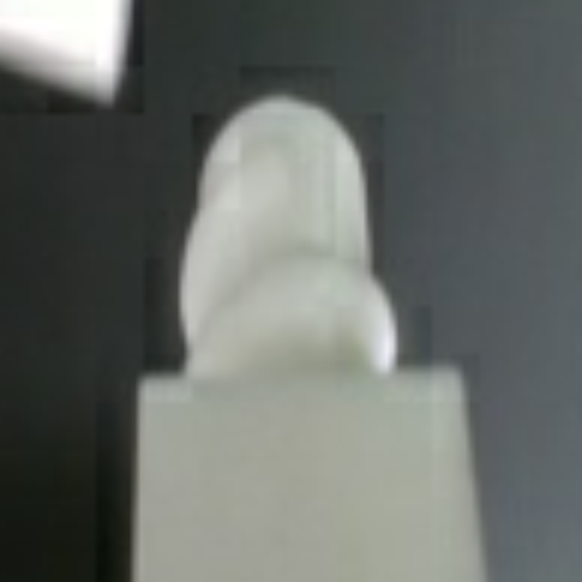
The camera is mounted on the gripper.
How far are pixel (81, 369) and pixel (357, 135) from each other in cm? Roughly is fine. Tell me briefly.

Close to 6 cm.

Give me the range from the camera to pixel (363, 159). In cm, please. Roughly is fine. Tell me briefly.

Depth: 19 cm.

How far does the camera sit from pixel (357, 135) in cm? Roughly is fine. Tell me briefly.

The camera is 19 cm from pixel (357, 135).

If you stretched a string from pixel (423, 81) straight to pixel (45, 435), how long would it be in cm? Roughly is fine. Tell me briefly.

Around 8 cm, point to point.

